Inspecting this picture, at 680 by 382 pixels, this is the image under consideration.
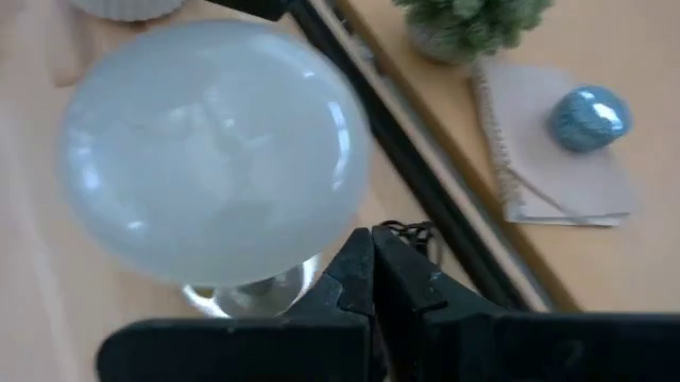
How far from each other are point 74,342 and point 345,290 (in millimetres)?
235

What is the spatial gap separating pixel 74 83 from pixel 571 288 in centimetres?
45.5

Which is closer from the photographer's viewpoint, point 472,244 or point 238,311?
point 238,311

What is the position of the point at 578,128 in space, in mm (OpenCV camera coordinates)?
(224, -57, 321)

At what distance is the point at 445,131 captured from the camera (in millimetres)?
342

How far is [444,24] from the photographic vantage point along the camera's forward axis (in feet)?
1.01

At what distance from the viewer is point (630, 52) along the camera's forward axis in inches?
17.53

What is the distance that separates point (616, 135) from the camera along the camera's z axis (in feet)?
1.03

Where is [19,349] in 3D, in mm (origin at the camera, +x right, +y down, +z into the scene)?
(-194, 97, 208)

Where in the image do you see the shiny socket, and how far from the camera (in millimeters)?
[250,297], 240 millimeters

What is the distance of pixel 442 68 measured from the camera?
37.7 centimetres

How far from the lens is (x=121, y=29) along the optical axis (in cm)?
32.4

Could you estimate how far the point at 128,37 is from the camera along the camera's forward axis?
32.2 centimetres

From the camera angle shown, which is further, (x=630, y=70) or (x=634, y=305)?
(x=630, y=70)

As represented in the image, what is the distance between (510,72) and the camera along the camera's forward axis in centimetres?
37.3

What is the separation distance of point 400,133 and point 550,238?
16.4 cm

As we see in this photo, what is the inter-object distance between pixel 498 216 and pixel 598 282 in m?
0.10

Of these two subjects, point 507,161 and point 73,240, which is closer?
point 73,240
